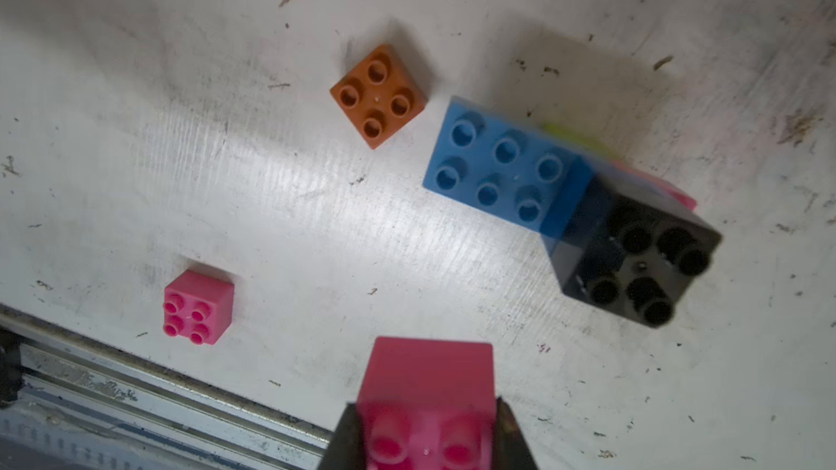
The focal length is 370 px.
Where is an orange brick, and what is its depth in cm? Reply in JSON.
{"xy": [378, 96], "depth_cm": 16.8}
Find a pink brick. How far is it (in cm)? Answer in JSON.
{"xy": [428, 374], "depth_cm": 9.1}
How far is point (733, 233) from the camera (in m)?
0.199
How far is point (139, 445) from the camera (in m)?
0.289
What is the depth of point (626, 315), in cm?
10.7
